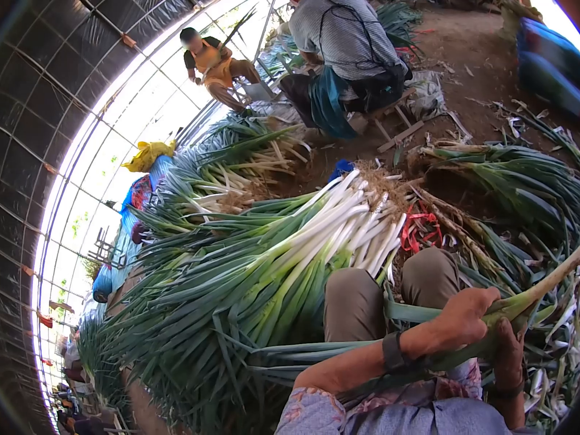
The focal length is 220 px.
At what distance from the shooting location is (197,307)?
0.631 m

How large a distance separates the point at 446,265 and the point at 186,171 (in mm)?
1560

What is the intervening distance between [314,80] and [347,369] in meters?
1.069

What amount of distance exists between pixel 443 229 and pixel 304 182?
76.9cm

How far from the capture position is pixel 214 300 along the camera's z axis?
62.5cm

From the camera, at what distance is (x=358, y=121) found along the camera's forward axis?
122.2 centimetres

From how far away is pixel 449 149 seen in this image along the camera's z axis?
716 mm

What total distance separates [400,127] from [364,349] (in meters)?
1.113

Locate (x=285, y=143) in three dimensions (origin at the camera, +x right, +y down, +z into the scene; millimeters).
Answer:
(-29, -467, 1357)

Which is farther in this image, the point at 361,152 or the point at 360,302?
the point at 361,152

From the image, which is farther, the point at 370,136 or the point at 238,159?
the point at 238,159

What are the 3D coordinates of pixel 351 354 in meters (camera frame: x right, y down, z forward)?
(0.089, 0.201, 0.274)

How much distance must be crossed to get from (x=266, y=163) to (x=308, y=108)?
449 mm

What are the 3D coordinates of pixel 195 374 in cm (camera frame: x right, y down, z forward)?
(-34.4, 56.5, 60.1)

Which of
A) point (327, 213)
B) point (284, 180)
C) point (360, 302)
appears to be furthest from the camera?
point (284, 180)

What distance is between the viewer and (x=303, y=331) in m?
0.586

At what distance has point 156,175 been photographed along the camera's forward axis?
203.5cm

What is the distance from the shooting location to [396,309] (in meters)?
0.357

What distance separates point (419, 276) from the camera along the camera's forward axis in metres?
0.352

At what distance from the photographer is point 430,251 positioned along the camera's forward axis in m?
0.362

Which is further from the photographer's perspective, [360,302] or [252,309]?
[252,309]

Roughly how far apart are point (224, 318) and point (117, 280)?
2890 millimetres

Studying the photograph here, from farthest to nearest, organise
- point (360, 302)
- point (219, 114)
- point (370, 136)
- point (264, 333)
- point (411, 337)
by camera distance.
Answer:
point (219, 114)
point (370, 136)
point (264, 333)
point (360, 302)
point (411, 337)
